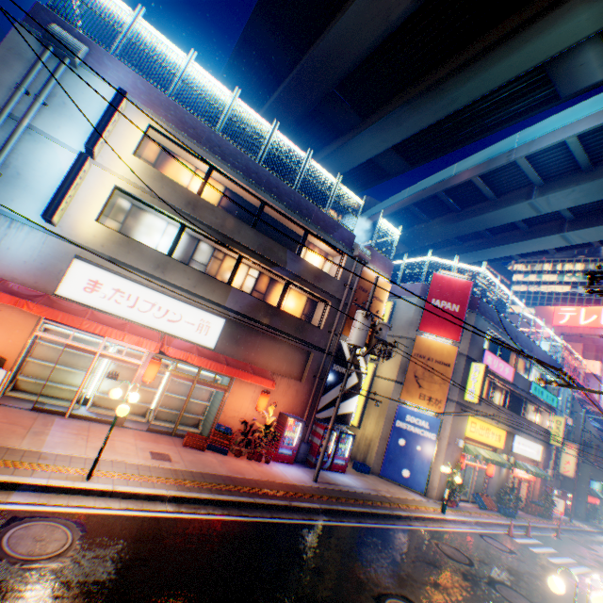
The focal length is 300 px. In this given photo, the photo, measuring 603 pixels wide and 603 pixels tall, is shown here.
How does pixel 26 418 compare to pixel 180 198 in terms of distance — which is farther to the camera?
pixel 180 198

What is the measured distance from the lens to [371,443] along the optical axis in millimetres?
19109

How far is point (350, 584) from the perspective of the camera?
7406mm

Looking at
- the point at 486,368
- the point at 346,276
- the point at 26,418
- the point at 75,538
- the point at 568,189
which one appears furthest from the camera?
the point at 568,189

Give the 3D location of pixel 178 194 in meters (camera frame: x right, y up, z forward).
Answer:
(-5.13, 4.46, 12.59)

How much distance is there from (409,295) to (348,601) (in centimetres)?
1779

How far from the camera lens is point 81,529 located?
610cm

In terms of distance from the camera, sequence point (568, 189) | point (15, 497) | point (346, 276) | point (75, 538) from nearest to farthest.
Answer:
1. point (75, 538)
2. point (15, 497)
3. point (346, 276)
4. point (568, 189)

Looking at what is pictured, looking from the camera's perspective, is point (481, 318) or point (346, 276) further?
point (481, 318)

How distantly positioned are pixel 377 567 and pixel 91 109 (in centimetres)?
1774

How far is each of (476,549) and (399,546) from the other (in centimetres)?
498

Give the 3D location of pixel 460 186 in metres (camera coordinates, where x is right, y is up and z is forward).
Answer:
(14.66, 10.66, 27.84)

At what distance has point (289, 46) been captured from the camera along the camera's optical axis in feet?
71.6

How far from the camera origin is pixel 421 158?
28.0m

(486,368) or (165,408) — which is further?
(486,368)

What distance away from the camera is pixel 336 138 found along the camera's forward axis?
28719 mm

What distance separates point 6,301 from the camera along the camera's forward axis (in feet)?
29.6

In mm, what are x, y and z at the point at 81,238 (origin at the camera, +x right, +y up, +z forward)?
(-7890, 2247, 10812)

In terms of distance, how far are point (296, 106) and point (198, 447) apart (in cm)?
2570

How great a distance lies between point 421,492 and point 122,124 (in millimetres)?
23318

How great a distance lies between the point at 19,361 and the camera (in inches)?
394

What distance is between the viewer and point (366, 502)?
12.9 m

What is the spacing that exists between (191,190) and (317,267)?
7761 millimetres
